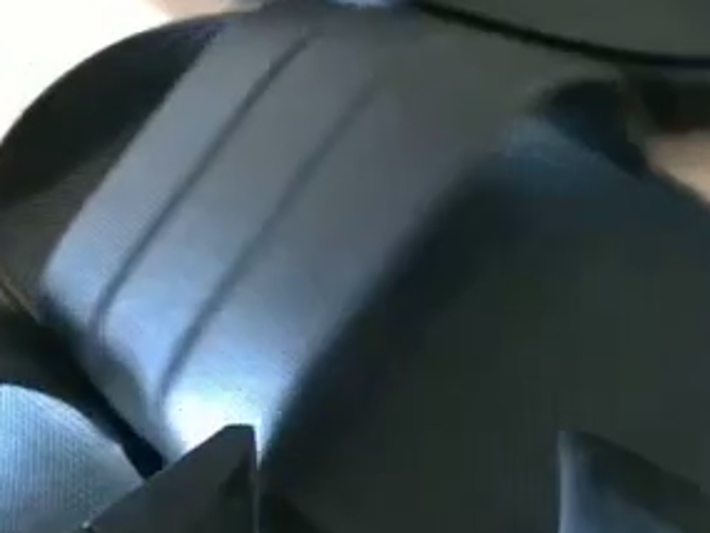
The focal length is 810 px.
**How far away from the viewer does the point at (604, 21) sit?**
Around 18.1cm

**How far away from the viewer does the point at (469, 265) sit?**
Around 16.5cm

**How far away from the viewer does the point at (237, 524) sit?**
Around 8.7cm

